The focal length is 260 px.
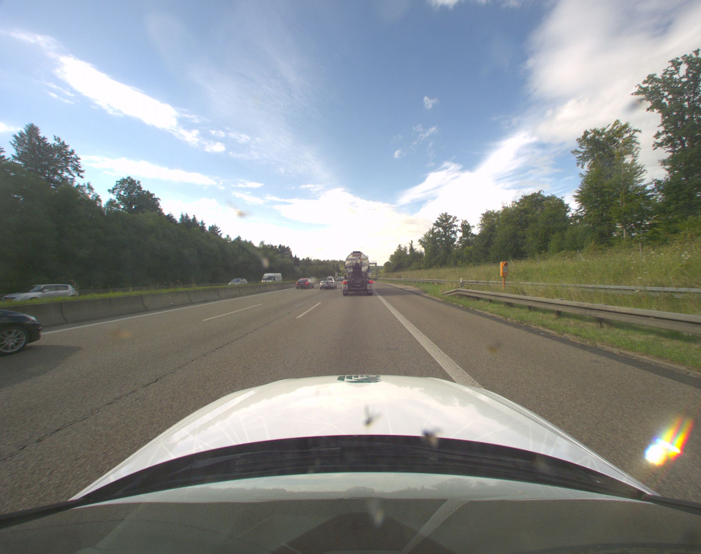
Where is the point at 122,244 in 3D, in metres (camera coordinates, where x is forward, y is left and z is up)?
(35.27, 31.31, 4.09)

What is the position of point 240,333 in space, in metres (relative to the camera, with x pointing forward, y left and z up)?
(7.35, 3.22, -1.60)

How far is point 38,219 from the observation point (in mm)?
25849

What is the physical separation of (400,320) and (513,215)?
6767 cm

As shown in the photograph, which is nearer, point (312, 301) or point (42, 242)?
point (312, 301)

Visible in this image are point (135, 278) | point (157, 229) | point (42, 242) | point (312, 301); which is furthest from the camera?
point (157, 229)

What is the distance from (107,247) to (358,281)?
112ft

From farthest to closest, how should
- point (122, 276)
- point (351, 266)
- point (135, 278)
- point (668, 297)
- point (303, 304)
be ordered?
point (135, 278), point (122, 276), point (351, 266), point (303, 304), point (668, 297)

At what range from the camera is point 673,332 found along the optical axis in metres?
5.08

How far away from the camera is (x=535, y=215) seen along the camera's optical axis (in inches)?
2096

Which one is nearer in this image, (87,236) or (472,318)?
(472,318)

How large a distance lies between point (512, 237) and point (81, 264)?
247 feet

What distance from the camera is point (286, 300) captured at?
58.8 feet

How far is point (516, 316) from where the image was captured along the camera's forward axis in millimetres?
8349

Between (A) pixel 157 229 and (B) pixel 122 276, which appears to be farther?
(A) pixel 157 229

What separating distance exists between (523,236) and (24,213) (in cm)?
8075

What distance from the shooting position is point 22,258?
26773 millimetres

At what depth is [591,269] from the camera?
1392 centimetres

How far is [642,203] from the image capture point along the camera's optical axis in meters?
43.8

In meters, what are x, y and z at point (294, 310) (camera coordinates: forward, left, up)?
(12.31, 2.85, -1.62)

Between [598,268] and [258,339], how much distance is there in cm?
1624

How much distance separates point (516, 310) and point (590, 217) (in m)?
57.9

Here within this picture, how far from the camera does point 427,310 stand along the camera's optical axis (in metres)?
11.1
